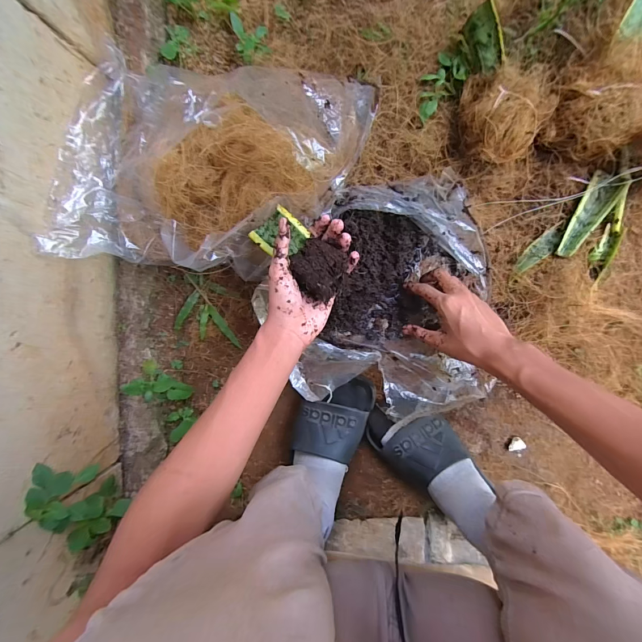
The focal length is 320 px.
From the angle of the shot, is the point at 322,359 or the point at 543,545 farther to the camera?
the point at 322,359

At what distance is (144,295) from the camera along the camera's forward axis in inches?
20.46

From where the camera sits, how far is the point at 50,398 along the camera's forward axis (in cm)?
41.0

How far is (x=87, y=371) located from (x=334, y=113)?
51.0 cm

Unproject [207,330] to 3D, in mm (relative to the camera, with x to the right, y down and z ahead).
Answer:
(-194, 17, 543)

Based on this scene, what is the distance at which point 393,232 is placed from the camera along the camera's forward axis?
0.498 metres

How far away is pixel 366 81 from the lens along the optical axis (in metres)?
0.468

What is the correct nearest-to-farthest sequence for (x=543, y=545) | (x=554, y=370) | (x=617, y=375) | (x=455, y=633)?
(x=543, y=545)
(x=455, y=633)
(x=554, y=370)
(x=617, y=375)

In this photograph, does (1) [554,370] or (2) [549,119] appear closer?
(1) [554,370]

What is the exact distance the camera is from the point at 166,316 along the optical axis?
546mm

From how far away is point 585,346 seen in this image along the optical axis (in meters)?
0.473

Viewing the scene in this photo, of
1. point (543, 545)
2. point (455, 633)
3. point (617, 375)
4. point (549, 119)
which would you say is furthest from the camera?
point (617, 375)

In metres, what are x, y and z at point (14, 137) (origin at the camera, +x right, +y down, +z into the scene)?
(-0.334, -0.200, 0.345)

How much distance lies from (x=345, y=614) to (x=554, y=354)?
17.83 inches

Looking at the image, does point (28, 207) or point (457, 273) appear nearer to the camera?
point (28, 207)

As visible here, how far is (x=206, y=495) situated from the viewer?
30.3 centimetres

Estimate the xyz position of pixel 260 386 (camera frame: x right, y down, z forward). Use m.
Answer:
(-0.066, 0.072, 0.348)

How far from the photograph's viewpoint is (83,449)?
1.533 feet

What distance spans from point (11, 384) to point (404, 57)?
667mm

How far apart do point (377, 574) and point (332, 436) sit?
0.176 meters

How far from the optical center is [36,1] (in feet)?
1.188

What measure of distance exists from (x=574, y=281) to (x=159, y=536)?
0.577m

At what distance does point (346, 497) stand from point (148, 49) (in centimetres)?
78.4
